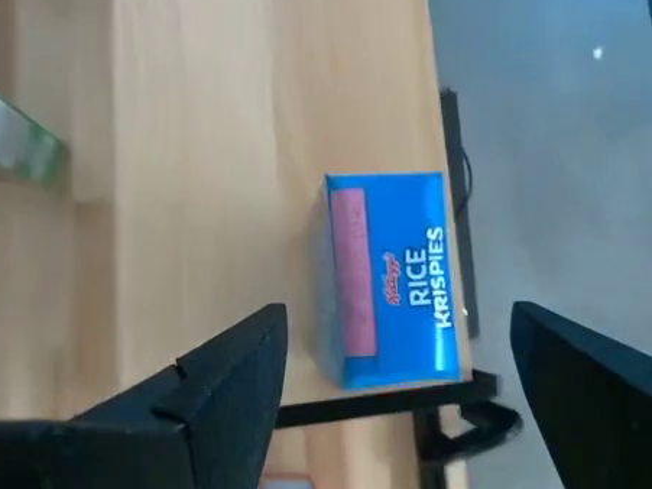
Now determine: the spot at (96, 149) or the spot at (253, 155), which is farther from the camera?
spot at (96, 149)
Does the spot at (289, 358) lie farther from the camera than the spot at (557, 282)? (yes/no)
no
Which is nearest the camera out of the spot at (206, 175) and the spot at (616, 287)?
spot at (206, 175)
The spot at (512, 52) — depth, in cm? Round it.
148
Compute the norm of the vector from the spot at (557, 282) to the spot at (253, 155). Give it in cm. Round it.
134
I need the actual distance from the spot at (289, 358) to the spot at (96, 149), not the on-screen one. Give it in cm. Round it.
27
